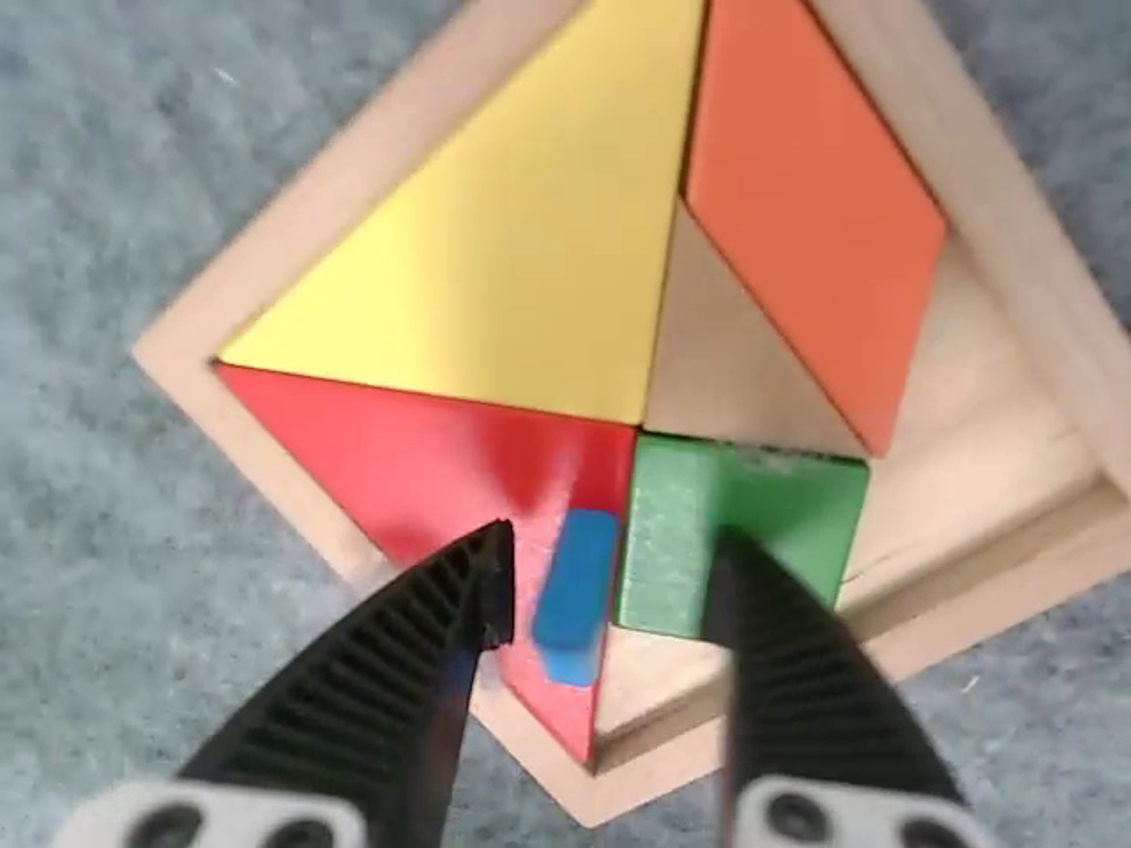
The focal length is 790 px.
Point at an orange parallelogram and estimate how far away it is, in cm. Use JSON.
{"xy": [804, 196], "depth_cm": 10.7}
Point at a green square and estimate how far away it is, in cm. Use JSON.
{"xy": [672, 545], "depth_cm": 12.7}
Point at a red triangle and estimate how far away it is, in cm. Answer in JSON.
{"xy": [444, 460], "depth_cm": 12.9}
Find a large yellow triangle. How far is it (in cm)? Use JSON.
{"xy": [515, 232], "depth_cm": 11.4}
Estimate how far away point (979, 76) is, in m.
0.107
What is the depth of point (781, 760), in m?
0.082
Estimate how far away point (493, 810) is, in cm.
17.0
